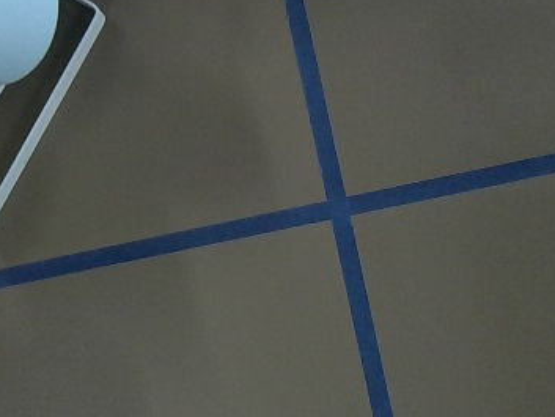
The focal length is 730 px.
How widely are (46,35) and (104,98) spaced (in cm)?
9.1

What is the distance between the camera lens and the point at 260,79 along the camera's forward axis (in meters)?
0.380

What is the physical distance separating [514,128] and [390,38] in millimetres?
77

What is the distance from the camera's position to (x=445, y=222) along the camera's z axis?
0.378m

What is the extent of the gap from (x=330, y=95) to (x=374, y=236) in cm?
7.6

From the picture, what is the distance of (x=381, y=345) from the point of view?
37.8cm

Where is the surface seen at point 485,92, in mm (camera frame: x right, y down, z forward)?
(104, -59, 379)

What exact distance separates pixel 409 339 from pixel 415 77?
0.133 meters

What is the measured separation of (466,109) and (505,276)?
0.086 metres

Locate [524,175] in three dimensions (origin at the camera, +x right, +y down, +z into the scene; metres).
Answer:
(0.124, -0.017, 0.379)

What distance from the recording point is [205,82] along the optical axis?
380mm

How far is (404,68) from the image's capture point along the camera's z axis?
0.380 meters

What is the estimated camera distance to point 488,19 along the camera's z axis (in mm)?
380

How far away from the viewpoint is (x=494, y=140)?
37.9 centimetres

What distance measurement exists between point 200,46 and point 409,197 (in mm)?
133

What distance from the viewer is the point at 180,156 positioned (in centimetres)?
38.0

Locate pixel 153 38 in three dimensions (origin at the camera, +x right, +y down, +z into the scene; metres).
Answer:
(-0.065, -0.089, 0.381)

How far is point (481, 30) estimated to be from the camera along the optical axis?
14.96 inches
